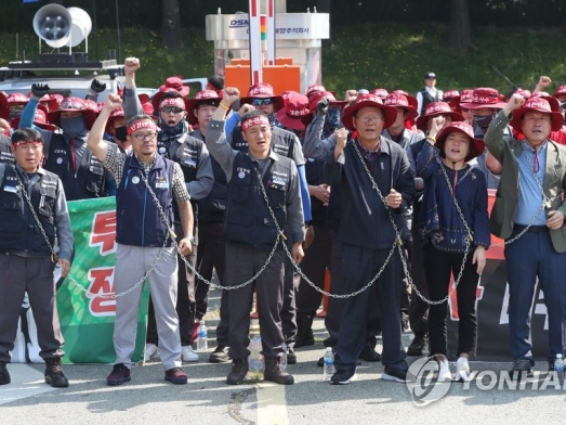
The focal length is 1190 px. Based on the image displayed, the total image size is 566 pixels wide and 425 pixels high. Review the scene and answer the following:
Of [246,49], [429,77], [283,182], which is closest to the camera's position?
[283,182]

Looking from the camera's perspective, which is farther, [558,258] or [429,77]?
[429,77]

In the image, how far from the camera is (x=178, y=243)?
910cm

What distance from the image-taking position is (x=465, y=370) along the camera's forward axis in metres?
8.74

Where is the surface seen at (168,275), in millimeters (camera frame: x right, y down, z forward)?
(-848, 468, 8828)

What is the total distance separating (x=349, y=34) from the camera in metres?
36.2

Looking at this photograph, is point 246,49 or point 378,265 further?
point 246,49

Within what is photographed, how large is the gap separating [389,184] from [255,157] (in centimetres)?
99

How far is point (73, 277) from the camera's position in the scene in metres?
9.56

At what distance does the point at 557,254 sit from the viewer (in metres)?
8.75

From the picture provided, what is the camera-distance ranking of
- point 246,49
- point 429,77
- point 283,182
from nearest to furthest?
point 283,182
point 246,49
point 429,77

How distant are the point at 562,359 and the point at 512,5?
29993 millimetres

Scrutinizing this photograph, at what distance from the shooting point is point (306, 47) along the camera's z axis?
2042 centimetres

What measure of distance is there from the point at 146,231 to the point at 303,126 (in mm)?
2399

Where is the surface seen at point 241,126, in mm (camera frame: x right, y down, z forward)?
(-301, -630, 8741)

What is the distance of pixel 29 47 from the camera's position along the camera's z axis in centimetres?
3344

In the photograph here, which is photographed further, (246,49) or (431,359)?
(246,49)

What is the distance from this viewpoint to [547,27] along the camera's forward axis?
123ft

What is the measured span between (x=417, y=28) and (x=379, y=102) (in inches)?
1138

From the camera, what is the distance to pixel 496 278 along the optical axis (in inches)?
374

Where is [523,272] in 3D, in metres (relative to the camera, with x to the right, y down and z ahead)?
(1.77, 0.44, 8.76)

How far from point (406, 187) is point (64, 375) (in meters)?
2.90

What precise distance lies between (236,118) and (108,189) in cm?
127
